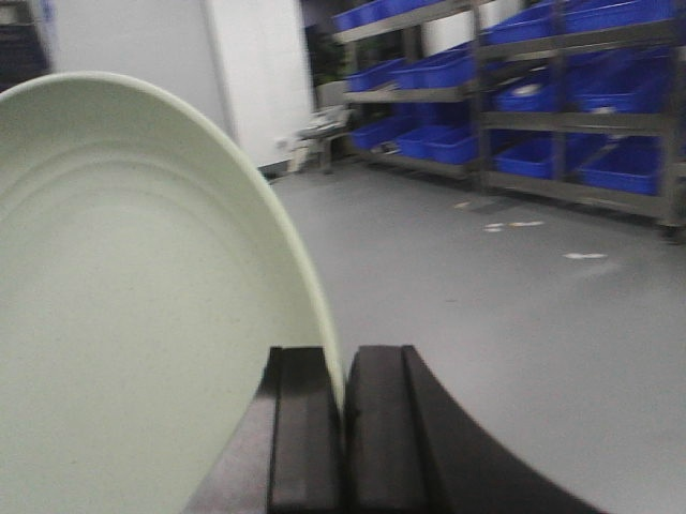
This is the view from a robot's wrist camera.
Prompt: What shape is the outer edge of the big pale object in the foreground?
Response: Its visible edge is smoothly curved, like part of a circle or oval.

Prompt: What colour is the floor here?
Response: Grey

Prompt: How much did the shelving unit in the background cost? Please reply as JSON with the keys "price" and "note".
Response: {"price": null, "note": "The photo doesn't show what the shelving unit cost, so I can't tell."}

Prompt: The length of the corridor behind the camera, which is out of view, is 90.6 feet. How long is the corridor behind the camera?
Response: The corridor behind the camera is 90.6 feet long.

Prompt: Is the point at (543, 398) located more distant from the camera compared to the point at (47, 252)? Answer yes or no.
Response: Yes

Prompt: The point at (571, 333) nearer to the lens than the pale mint-green plate seen at (139, 300)? Answer yes or no.
Response: No

